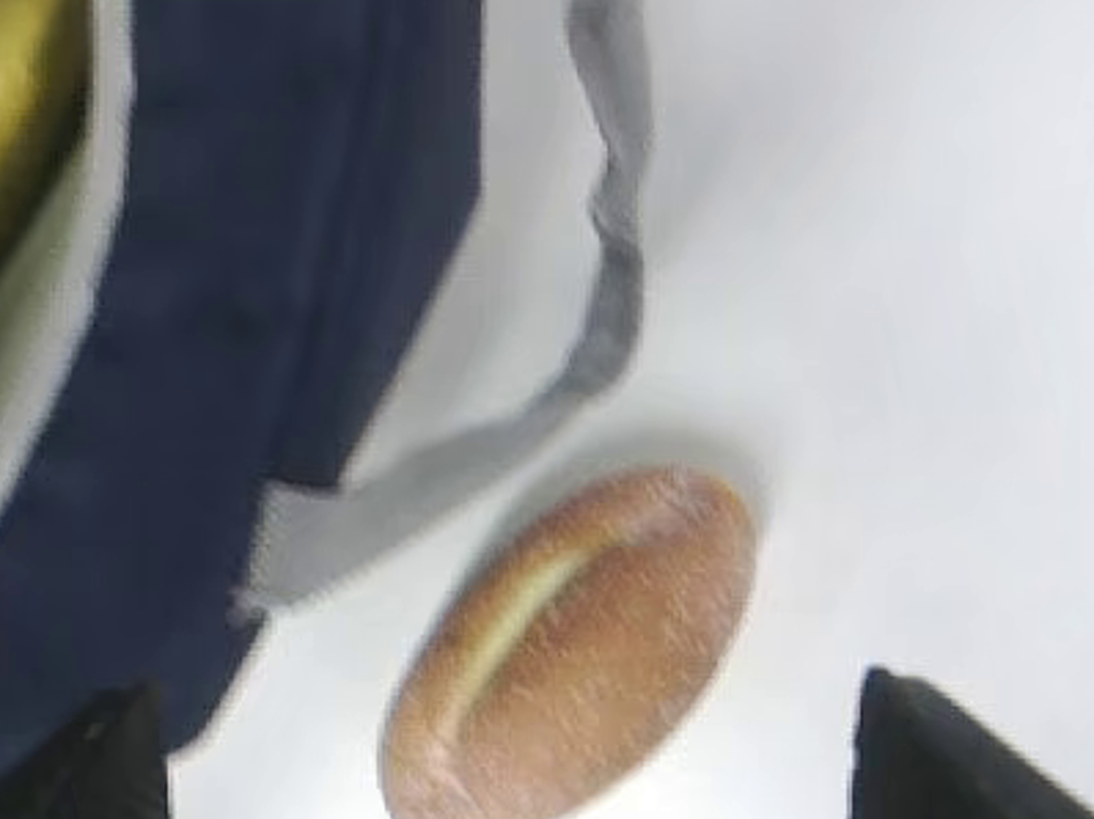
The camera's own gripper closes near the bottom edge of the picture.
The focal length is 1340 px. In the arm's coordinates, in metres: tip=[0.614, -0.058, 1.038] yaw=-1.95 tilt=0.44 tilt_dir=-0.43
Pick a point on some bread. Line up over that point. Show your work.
Bread: pixel (578, 630)
Going straight down, the gripper lands at: (469, 621)
Offset right in the image ~ 0.025 m
Offset up in the image ~ -0.002 m
Image right, in the arm's axes = (cos(yaw), sin(yaw)) = (cos(-1.95), sin(-1.95)) = (-0.370, -0.929)
Image up, in the arm's axes = (-sin(yaw), cos(yaw)) = (0.929, -0.370)
Move = offset right * image right + offset up * image up = 0.025 * (-0.370, -0.929) + (-0.002) * (0.929, -0.370) = (-0.011, -0.022) m
Goal = tip + move = (0.614, -0.058) + (-0.011, -0.022) = (0.603, -0.080) m
Distance to move = sqrt((-0.011)**2 + (-0.022)**2) = 0.025 m
Lined up before moving (within 0.02 m)? 0.025 >= 0.02, so no
